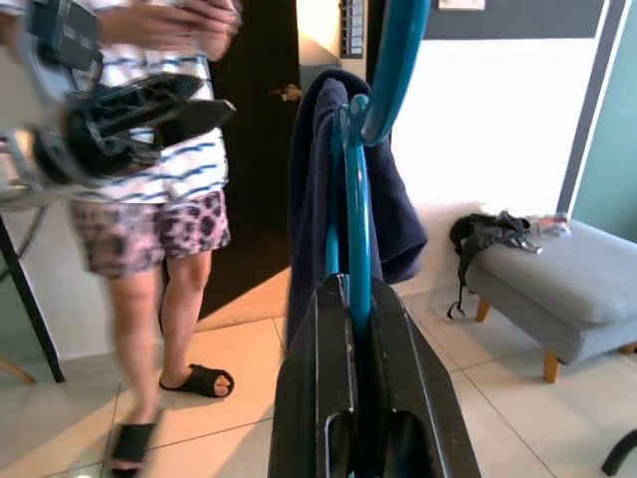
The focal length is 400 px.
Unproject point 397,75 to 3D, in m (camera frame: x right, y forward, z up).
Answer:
(0.014, 0.072, 0.028)

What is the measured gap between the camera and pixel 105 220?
0.808 metres

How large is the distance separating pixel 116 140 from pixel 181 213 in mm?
678

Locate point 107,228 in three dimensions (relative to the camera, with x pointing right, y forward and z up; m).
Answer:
(-0.428, 0.816, 0.011)

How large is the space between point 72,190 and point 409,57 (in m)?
0.296

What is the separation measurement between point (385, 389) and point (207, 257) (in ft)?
3.375

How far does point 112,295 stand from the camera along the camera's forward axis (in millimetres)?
880

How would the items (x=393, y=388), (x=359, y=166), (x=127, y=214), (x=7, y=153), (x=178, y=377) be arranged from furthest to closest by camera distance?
(x=178, y=377) → (x=127, y=214) → (x=7, y=153) → (x=359, y=166) → (x=393, y=388)

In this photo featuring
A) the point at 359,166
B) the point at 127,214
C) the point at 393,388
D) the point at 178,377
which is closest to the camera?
the point at 393,388

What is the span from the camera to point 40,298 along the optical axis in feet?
3.753

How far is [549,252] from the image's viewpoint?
1.252 meters

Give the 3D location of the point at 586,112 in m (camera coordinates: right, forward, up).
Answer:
(0.949, 1.416, 0.431)

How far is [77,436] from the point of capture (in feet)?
3.558

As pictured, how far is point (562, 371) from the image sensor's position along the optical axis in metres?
1.273

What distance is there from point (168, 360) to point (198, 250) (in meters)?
0.392

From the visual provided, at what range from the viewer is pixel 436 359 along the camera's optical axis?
73 millimetres

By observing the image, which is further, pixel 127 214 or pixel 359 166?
pixel 127 214

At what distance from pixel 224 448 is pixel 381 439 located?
1.151m

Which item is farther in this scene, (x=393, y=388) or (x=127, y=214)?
(x=127, y=214)

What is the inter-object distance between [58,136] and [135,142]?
0.157 feet

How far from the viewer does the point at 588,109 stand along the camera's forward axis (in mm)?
1413

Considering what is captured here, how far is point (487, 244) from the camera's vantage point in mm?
1307
